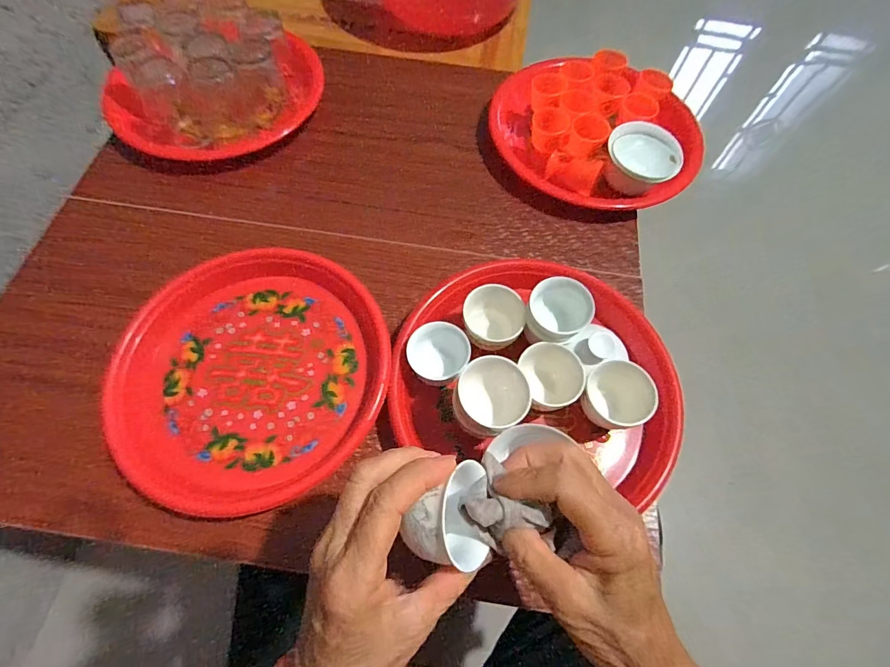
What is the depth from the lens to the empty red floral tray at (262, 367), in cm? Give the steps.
Edges: (102, 384), (388, 382)
Real size across the view ≈ 26.0 cm
Apparent size = sqrt((388 - 102)^2 + (384 - 382)^2) = 286 px
Focal length ≈ 410 px
Distance = focal length * real size / apparent size = 410 * 26.0 / 286 = 37.3 cm
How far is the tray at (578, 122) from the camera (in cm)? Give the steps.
Edges: (488, 130), (701, 130)
Real size across the view ≈ 25.5 cm
Apparent size = 701 - 488 = 213 px
Distance = focal length * real size / apparent size = 410 * 25.5 / 213 = 49.1 cm
